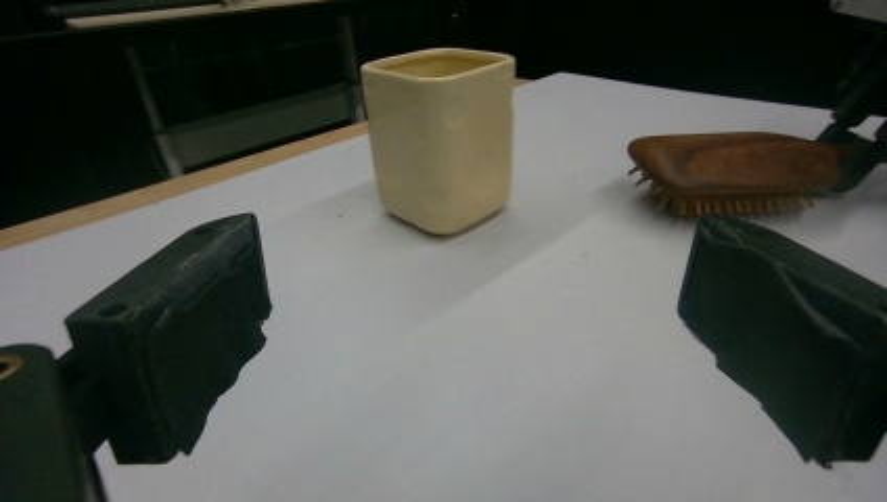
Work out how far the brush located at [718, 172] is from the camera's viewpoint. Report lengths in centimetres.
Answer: I'd say 31.1 centimetres.
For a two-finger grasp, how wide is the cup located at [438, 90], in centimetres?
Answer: 9.6 centimetres wide.
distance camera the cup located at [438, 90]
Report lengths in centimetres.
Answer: It's about 25.8 centimetres away.
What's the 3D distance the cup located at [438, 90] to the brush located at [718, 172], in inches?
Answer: Somewhere around 8.0 inches.
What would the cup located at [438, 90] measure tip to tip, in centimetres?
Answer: I'd say 13.7 centimetres.
